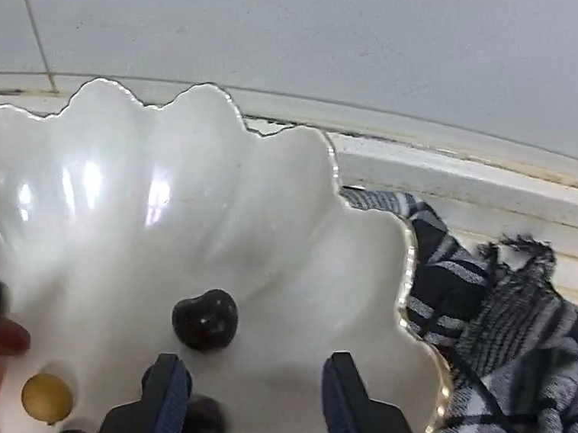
- teleop here, will the dark round cherry seen at (x=206, y=322) fit between the pads at 50 millimetres open? Return a boolean.
- True
